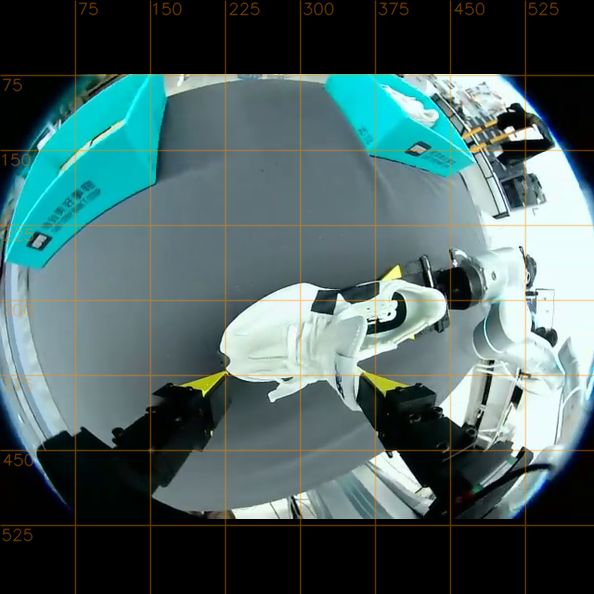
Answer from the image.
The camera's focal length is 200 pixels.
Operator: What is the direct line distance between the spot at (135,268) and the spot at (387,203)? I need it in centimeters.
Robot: Approximately 44 centimetres
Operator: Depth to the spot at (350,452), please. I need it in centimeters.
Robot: Approximately 30 centimetres
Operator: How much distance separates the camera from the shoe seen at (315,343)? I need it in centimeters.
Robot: Approximately 19 centimetres
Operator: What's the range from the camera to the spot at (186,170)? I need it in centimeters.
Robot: Approximately 22 centimetres
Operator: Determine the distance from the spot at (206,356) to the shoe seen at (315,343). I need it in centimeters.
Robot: Approximately 15 centimetres
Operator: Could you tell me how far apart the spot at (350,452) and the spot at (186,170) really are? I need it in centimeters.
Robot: Approximately 59 centimetres
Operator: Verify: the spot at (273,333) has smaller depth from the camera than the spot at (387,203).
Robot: Yes
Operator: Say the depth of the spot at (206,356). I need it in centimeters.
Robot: Approximately 24 centimetres
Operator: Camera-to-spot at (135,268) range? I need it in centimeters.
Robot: Approximately 21 centimetres
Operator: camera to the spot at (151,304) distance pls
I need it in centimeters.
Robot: Approximately 22 centimetres
